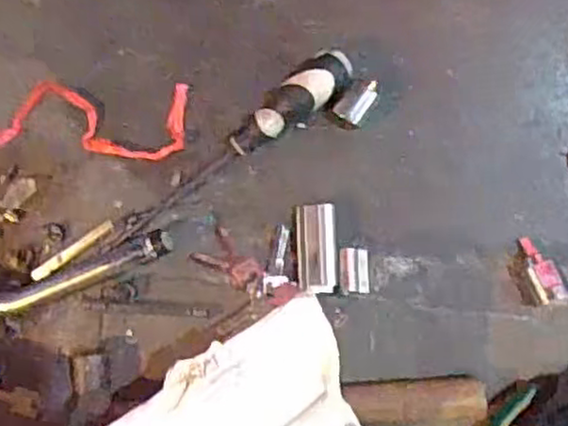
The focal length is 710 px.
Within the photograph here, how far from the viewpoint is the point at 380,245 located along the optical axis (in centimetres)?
58.0

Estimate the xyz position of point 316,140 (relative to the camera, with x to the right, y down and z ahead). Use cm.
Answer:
(2.7, -6.0, 58.6)

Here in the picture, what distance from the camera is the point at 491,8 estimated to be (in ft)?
1.88

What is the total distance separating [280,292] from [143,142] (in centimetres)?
17.2

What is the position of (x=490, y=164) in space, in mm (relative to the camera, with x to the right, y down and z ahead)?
(166, -39, 570)

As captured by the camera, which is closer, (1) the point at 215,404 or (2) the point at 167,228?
(1) the point at 215,404

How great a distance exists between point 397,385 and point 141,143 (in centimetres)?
29.2

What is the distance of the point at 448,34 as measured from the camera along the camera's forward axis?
1.886ft

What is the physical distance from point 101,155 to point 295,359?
9.78 inches

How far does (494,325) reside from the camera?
56.9 cm

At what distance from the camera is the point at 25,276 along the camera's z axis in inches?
25.29

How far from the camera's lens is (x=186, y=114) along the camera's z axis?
59.8 cm

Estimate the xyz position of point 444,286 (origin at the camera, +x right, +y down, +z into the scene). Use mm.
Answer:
(129, 59, 572)

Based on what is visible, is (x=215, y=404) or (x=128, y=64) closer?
(x=215, y=404)

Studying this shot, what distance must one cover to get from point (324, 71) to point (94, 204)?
0.23 m

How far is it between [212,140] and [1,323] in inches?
10.33

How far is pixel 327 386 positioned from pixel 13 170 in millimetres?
346

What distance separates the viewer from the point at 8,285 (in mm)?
637

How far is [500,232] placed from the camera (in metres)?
0.57

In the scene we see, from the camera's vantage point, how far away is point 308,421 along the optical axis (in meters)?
0.51
